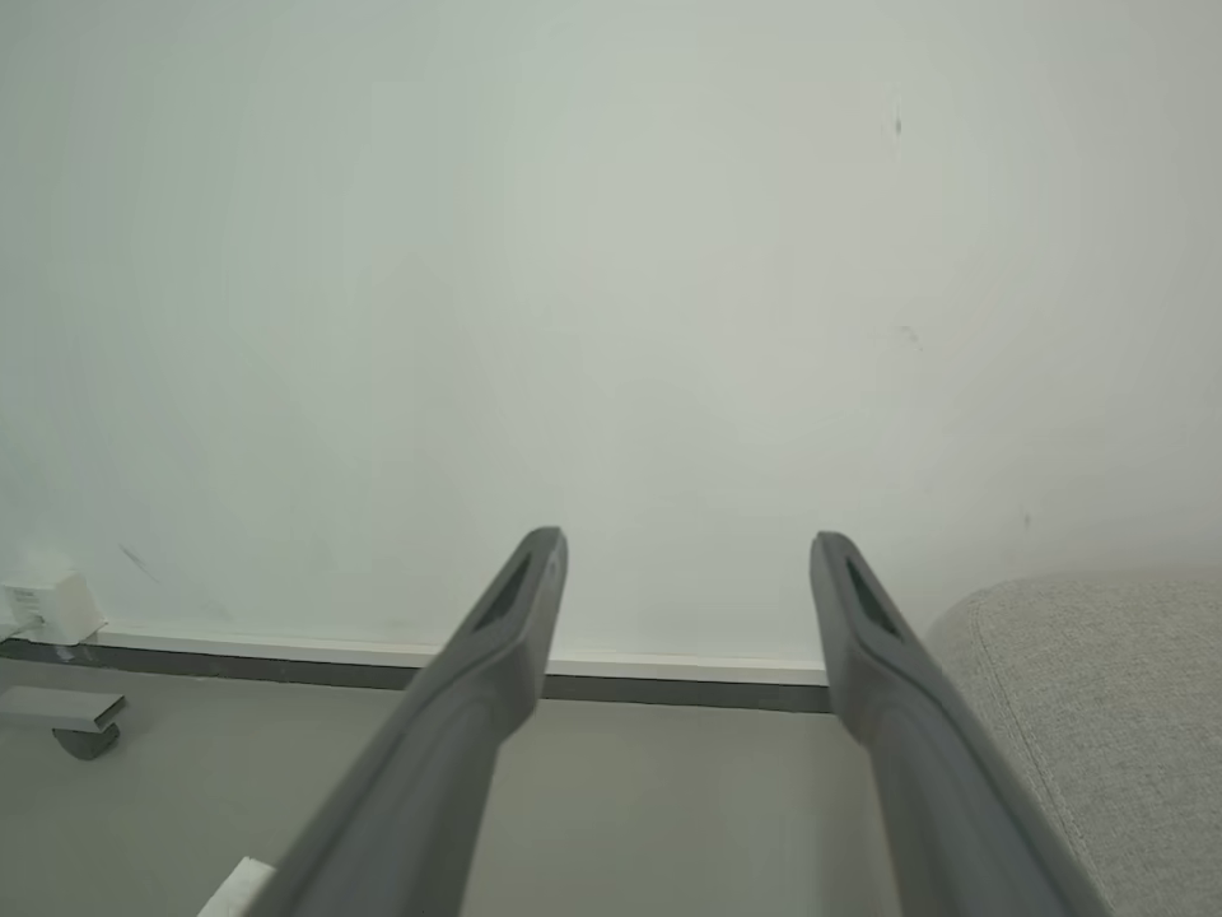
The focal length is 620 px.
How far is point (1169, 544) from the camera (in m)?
0.586
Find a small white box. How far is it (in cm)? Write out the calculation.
Location: (55, 606)
Edges: (18, 623), (89, 590)
Size in the image = sqrt((89 - 18)**2 + (623 - 590)**2) = 78 px
True size ~ 9.5 cm
Depth = focal length * true size / size in the image = 620 * 9.5 / 78 = 75.5 cm
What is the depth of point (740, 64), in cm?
46.5
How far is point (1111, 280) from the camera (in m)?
0.494
